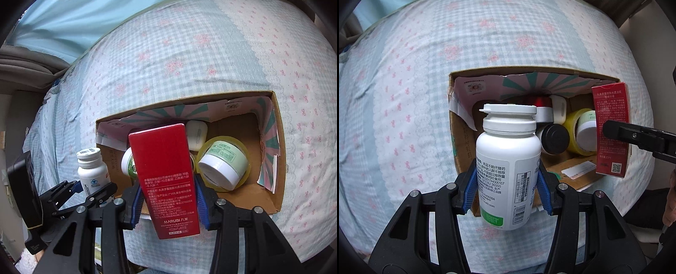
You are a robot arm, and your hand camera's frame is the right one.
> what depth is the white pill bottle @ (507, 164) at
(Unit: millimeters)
~73 mm.
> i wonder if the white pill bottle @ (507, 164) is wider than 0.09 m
No.
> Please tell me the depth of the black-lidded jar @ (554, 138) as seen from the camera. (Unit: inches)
~7.7 in.
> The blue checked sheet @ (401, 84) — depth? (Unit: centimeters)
~20.0 cm.
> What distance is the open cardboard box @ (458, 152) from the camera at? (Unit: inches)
~5.1 in.
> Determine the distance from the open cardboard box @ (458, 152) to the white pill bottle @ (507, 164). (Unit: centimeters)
~7.5 cm.
